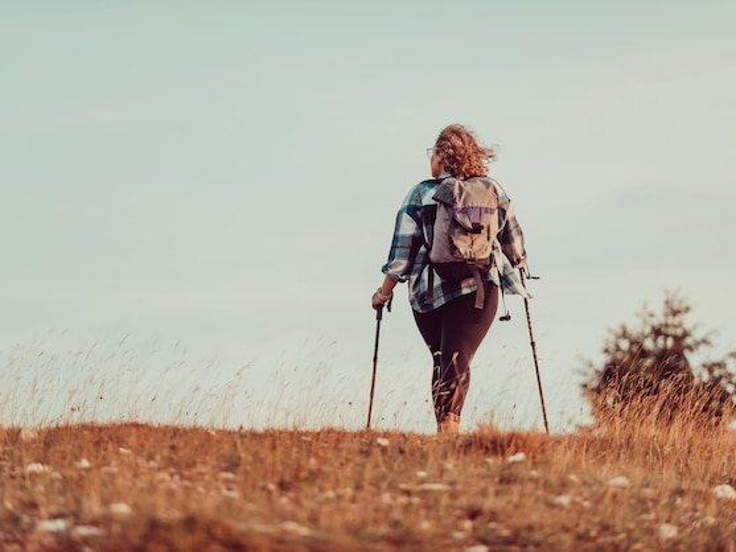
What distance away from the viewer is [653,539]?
25.1 ft

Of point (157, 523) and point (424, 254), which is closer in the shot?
point (157, 523)

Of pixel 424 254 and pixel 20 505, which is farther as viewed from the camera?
pixel 424 254

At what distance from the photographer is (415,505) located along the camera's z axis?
742 cm

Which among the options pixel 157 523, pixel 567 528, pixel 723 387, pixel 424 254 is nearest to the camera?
pixel 157 523

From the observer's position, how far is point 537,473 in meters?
8.89

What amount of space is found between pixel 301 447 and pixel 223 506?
3.05 metres

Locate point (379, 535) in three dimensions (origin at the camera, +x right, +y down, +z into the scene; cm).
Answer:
(7, 157, 645)

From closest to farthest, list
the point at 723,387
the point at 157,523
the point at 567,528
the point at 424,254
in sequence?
the point at 157,523 < the point at 567,528 < the point at 424,254 < the point at 723,387

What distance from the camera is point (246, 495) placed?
7.43 metres

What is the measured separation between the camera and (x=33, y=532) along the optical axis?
6.71 m

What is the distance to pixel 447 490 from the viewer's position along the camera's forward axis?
797cm

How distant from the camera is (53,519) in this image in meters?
6.93

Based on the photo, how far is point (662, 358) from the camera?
37.2 m

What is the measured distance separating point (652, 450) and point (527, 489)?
4.22 metres

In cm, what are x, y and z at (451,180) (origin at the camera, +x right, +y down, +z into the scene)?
(88, -101, 1124)

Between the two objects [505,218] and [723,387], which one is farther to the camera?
[723,387]

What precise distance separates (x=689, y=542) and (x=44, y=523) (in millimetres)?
4564

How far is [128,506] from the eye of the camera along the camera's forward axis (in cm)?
683

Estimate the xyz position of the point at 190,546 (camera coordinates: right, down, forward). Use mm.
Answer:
(-977, 1490, 5880)

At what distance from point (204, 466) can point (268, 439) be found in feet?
4.89

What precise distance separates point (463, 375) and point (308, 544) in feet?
17.1

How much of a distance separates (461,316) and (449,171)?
164 centimetres
